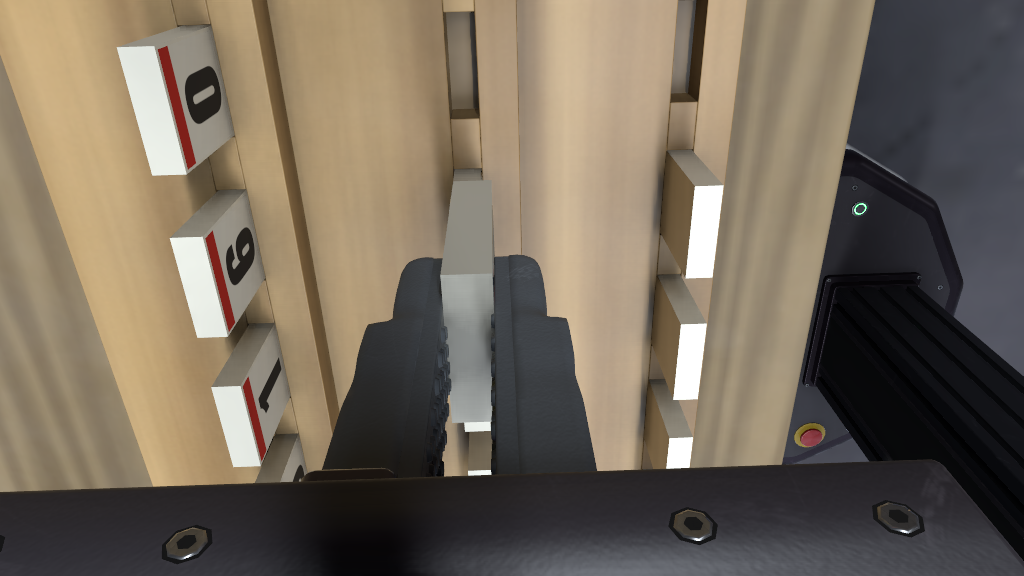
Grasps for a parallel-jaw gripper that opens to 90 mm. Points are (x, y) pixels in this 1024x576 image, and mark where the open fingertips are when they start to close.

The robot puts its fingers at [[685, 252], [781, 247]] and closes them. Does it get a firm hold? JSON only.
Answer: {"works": false, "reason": "slips"}

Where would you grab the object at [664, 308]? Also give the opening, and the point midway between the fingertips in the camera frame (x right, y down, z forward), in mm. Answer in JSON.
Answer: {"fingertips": [[633, 325], [709, 322]], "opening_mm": 34, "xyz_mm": [70, 16, 302]}

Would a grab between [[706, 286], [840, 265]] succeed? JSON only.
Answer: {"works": false, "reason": "misses"}

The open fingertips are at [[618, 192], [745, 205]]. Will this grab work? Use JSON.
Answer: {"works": true}

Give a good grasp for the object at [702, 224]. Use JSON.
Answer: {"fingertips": [[642, 202], [722, 201]]}

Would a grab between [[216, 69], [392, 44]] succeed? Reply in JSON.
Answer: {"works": false, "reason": "finger_hits_object"}

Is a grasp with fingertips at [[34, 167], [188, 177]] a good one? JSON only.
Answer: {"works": false, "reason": "finger_hits_object"}

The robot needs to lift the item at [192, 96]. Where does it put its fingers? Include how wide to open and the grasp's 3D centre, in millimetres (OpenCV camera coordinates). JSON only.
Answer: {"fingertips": [[110, 83], [273, 87]], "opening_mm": 51, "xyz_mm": [-102, -65, 221]}

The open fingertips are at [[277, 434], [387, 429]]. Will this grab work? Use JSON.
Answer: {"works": false, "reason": "finger_hits_object"}

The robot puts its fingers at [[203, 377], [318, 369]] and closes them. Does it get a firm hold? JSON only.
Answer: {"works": true}

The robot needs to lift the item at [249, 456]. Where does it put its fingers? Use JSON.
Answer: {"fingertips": [[201, 371], [319, 376]]}

